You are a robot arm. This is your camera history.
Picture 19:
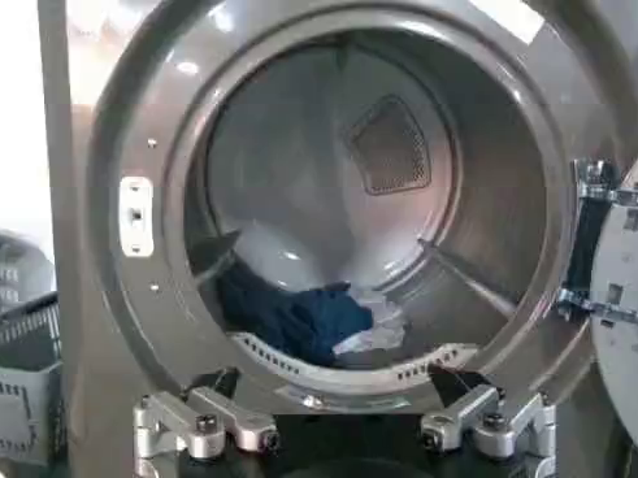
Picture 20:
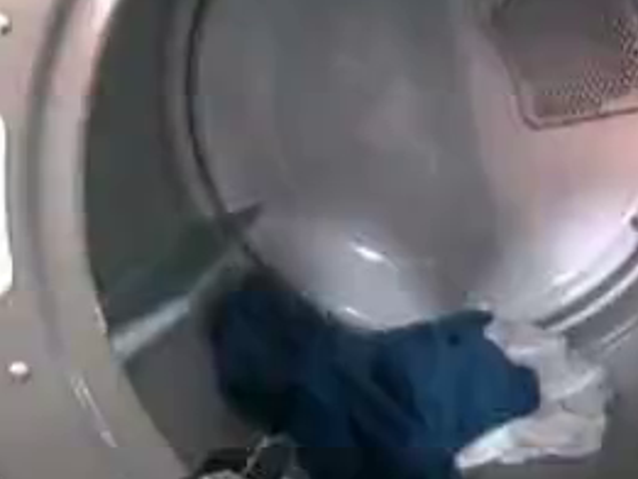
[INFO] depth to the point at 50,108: 5.0 cm
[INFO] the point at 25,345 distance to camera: 5.3 cm
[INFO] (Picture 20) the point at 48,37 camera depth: 4.9 cm
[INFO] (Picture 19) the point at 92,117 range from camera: 5.5 cm
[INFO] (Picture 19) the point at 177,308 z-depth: 6.4 cm
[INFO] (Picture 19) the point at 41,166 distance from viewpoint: 14.3 cm
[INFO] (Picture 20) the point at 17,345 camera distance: 5.3 cm
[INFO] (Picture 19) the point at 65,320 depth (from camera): 6.3 cm
